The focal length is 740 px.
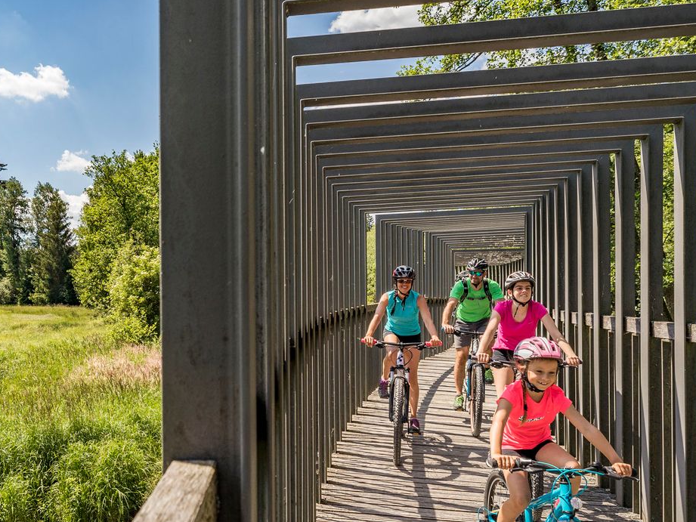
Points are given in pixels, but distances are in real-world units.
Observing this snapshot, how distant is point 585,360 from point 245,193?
6.54 meters

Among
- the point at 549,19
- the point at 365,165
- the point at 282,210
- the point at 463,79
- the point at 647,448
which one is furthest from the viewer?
the point at 365,165

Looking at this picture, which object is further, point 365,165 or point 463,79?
point 365,165

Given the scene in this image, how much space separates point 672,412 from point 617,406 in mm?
898

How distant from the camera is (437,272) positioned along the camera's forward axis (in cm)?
2360

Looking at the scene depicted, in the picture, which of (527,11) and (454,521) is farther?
(527,11)

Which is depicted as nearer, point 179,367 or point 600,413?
point 179,367

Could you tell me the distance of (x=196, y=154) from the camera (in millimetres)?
1348

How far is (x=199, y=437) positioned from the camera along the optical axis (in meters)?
1.35

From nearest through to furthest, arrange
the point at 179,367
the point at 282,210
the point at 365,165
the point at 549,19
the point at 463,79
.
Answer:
the point at 179,367
the point at 282,210
the point at 549,19
the point at 463,79
the point at 365,165

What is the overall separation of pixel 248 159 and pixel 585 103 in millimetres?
4539

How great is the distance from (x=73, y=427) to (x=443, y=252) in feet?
50.2

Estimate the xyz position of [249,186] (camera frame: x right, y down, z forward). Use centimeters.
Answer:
(-20, -15, 146)

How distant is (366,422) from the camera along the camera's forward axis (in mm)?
9857

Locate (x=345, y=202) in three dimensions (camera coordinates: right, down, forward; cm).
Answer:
(-7, -71, 905)

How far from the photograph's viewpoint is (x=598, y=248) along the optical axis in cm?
728

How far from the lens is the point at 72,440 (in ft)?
40.0

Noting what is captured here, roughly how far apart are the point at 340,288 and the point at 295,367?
4649 mm

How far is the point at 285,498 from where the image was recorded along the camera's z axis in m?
2.81

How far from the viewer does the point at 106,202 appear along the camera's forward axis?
46.5m

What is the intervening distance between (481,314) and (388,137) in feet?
10.2

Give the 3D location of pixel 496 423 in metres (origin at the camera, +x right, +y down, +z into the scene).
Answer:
(0.78, 0.89, 4.21)

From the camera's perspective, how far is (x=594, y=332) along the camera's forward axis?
22.9 ft
